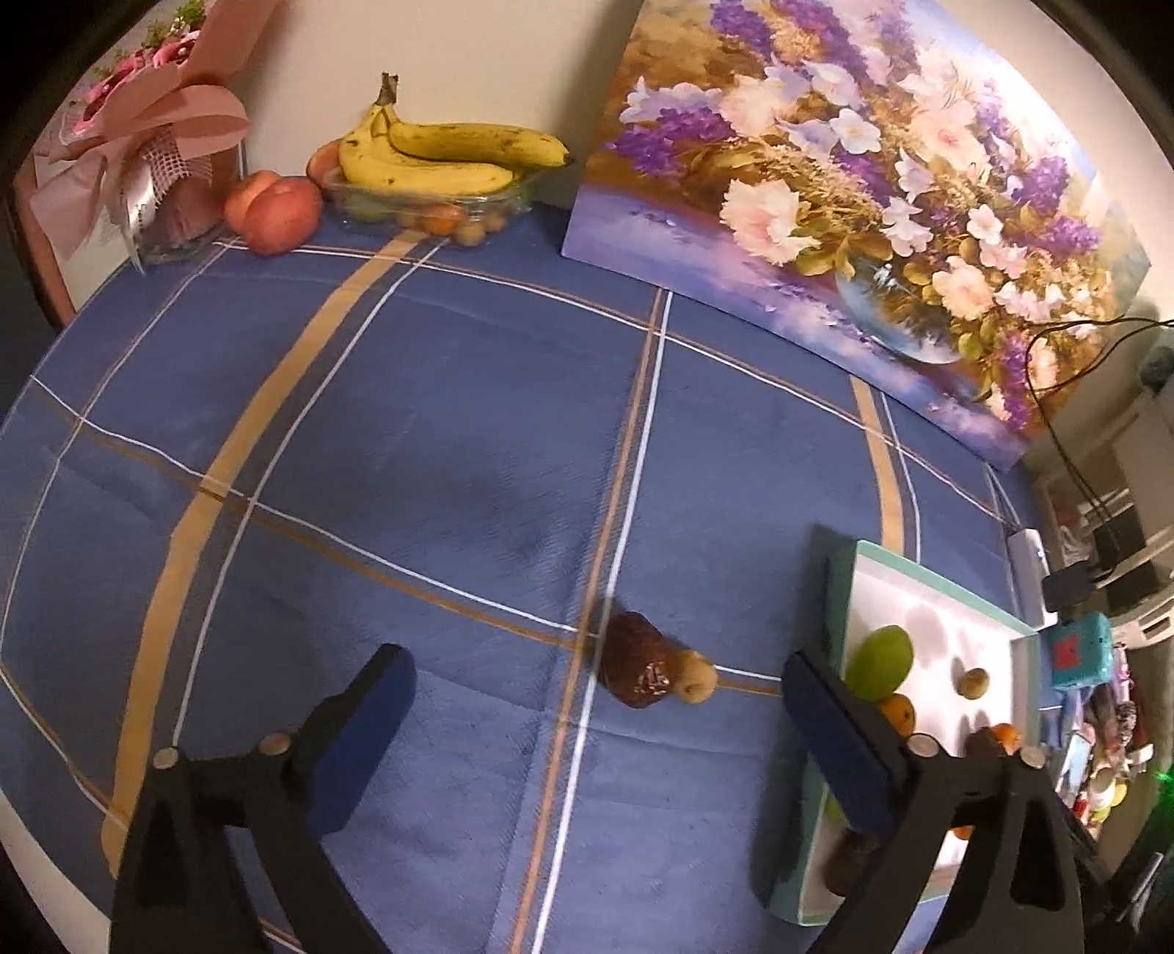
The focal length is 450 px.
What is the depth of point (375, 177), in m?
0.261
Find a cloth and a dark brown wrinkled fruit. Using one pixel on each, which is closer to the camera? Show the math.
Cloth: at (425, 448), depth: about 23.5 cm
Dark brown wrinkled fruit: at (637, 667), depth: about 18.6 cm
Depths: 18.6 < 23.5
Closer to the camera: dark brown wrinkled fruit
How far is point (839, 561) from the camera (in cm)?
25.5
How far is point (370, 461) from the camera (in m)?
0.223
